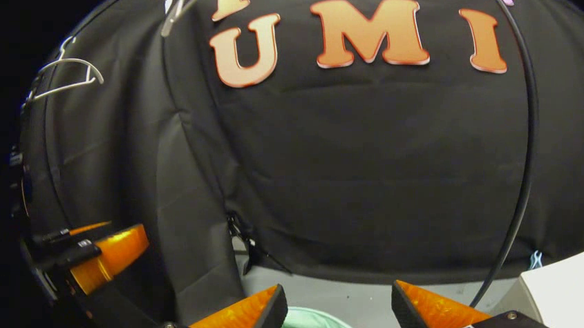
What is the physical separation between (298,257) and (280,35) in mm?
1212

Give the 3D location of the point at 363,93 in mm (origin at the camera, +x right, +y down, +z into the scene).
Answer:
(235, -281, 698)

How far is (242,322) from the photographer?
3.43 inches

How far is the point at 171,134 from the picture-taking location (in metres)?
0.947

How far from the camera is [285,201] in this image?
1006mm

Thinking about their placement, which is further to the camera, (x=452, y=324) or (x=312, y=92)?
(x=312, y=92)

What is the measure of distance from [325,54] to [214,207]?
92.5cm

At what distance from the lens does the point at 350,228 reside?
926 mm

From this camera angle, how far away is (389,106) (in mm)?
681

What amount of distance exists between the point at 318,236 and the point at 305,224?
0.312 ft

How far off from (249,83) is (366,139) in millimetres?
527

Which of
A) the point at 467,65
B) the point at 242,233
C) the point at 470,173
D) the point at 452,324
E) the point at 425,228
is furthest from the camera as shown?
the point at 242,233

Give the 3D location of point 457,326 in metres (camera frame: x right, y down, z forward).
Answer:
(0.072, 0.084, 0.052)

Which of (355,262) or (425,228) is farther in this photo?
(355,262)

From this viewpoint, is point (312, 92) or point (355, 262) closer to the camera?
point (312, 92)

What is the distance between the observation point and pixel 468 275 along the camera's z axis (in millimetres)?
749

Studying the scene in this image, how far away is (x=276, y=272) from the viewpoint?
1216mm

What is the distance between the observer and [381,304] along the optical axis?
0.818 meters

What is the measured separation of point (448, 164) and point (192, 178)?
1111mm

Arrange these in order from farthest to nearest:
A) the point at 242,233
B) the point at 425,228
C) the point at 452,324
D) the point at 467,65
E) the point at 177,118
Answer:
the point at 242,233 → the point at 177,118 → the point at 425,228 → the point at 467,65 → the point at 452,324

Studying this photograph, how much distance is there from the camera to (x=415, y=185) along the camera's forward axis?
2.437 ft

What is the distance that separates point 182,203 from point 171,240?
0.688 ft

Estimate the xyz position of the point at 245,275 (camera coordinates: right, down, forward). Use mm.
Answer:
(-335, 795, 1238)
